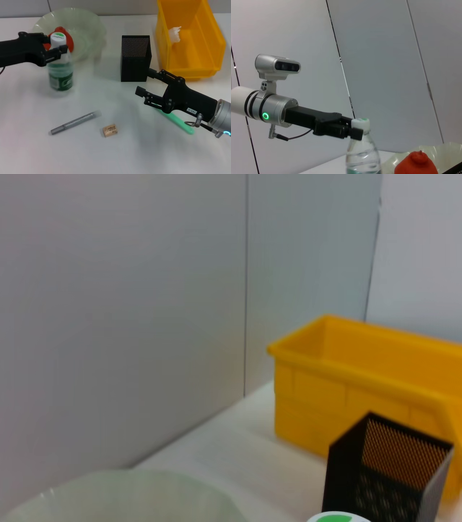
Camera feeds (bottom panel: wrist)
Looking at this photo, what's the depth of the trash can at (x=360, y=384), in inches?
around 17.0 in

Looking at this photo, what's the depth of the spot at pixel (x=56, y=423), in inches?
around 16.2 in

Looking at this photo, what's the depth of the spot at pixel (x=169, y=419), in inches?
around 20.6 in

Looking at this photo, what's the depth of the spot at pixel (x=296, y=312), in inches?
around 26.9 in

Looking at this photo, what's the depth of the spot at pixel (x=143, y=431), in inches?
around 19.5 in

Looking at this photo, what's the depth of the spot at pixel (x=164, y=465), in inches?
around 19.3 in

